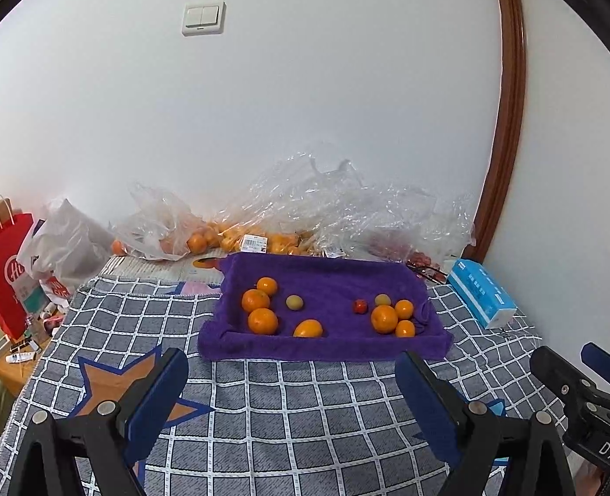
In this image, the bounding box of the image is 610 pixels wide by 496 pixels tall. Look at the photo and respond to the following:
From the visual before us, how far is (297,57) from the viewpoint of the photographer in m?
0.46

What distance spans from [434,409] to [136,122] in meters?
0.66

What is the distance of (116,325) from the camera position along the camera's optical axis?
31.7cm

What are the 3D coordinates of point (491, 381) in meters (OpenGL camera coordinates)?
(0.288, -0.192, -0.300)

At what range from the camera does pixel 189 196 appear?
56.7 cm

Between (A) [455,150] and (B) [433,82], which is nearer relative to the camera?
(B) [433,82]

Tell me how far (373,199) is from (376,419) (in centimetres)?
37.1

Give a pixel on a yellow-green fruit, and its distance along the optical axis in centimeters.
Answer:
[293,302], 40.2 centimeters

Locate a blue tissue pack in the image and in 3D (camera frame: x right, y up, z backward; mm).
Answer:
(482,292), at (341, -75, -431)

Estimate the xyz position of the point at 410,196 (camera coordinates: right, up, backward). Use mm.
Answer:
(178, 90, -427)

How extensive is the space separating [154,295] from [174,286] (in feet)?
0.13

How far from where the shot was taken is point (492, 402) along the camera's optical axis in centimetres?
26.5

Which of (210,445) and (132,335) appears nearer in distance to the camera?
(210,445)

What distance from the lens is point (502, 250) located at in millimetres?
625

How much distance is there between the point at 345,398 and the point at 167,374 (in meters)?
0.26

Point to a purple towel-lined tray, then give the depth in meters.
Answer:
(322, 347), 0.321 meters

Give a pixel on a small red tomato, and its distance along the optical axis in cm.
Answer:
(359, 306), 41.5 cm

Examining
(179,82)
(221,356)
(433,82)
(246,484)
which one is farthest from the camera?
(433,82)

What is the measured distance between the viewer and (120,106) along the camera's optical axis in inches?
17.16

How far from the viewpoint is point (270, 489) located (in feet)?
0.56

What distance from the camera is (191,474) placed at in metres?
0.17
